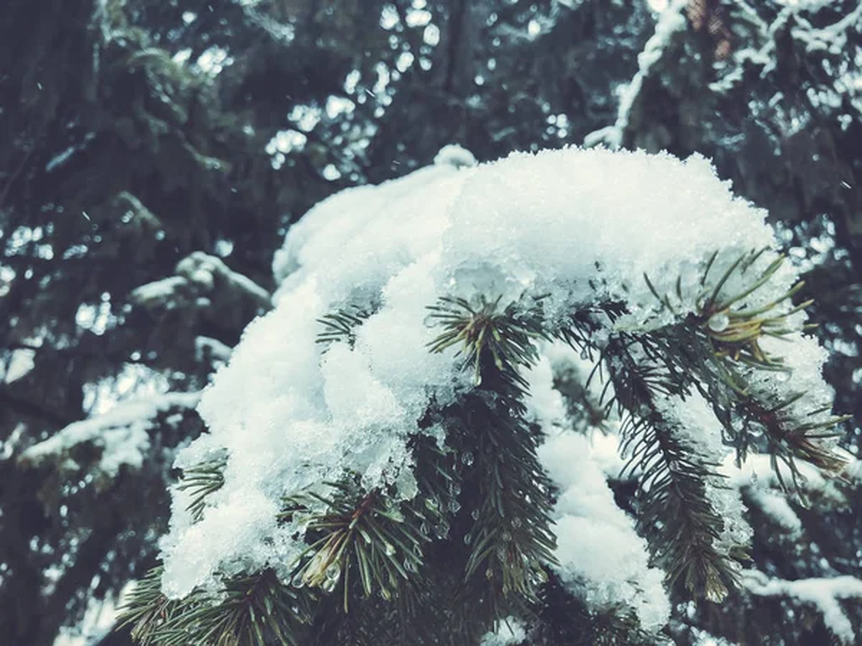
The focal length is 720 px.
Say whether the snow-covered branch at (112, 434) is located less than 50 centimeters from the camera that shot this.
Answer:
no
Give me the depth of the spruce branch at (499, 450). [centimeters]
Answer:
about 30.0 centimeters
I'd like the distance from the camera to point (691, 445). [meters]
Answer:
about 0.321 meters
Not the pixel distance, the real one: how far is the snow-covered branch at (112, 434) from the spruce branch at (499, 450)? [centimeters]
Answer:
about 74.2 centimeters
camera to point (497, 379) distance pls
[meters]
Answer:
about 0.311 meters
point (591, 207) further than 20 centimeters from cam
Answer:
yes
